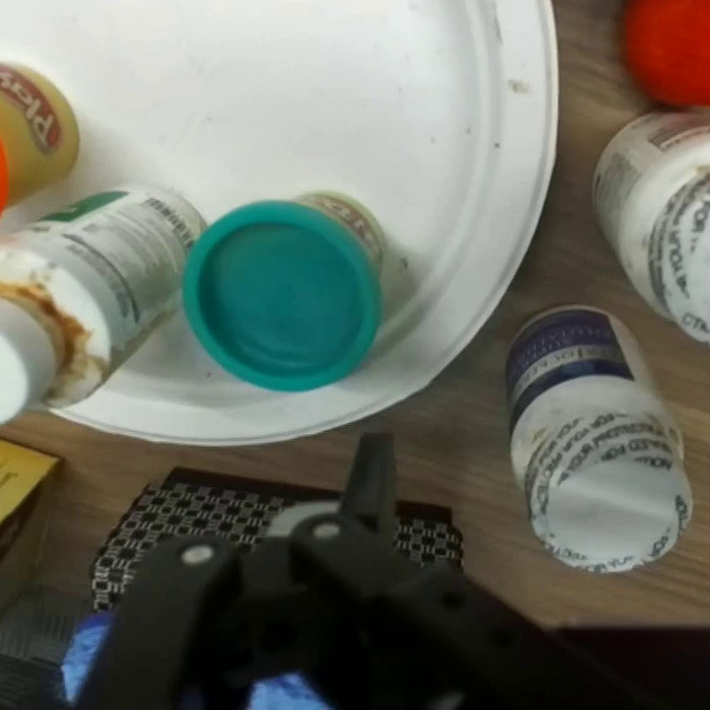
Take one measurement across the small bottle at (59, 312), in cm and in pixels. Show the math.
True size ~ 4.1 cm
Endpoints: (23, 229), (93, 390)
Size in pixels = sqrt((93 - 23)**2 + (390 - 229)**2) = 176 px
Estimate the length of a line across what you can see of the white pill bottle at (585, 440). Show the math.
True size ~ 4.3 cm
Endpoints: (513, 465), (669, 413)
Size in pixels = sqrt((669 - 513)**2 + (465 - 413)**2) = 164 px
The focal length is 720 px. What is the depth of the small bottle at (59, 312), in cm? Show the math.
Distance = focal length * true size / size in pixels = 720 * 4.1 / 176 = 16.8 cm
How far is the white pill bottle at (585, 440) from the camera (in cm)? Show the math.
Distance = focal length * true size / size in pixels = 720 * 4.3 / 164 = 18.9 cm
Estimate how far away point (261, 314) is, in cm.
19.3
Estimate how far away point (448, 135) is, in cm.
21.7
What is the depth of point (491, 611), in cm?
8.9
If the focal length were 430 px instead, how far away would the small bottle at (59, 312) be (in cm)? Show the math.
Distance = focal length * true size / size in pixels = 430 * 4.1 / 176 = 10.0 cm
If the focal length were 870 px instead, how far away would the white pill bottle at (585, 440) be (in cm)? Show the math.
Distance = focal length * true size / size in pixels = 870 * 4.3 / 164 = 22.8 cm
